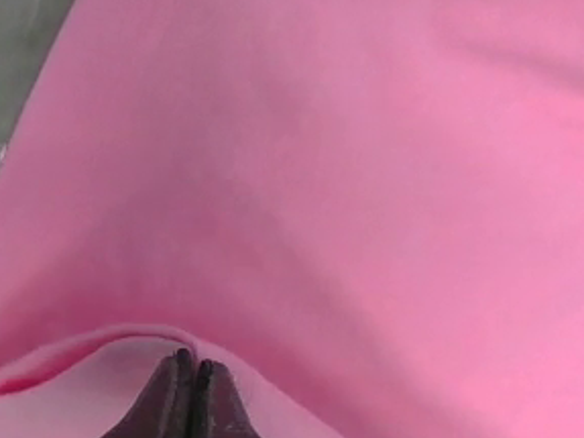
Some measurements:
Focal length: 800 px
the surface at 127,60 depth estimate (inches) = 7.5
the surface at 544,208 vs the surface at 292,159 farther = surface at 544,208
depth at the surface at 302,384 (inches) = 10.3
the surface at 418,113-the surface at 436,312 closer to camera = surface at 418,113
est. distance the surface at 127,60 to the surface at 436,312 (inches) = 5.4
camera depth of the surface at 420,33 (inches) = 8.8
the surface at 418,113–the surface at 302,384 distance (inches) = 3.7
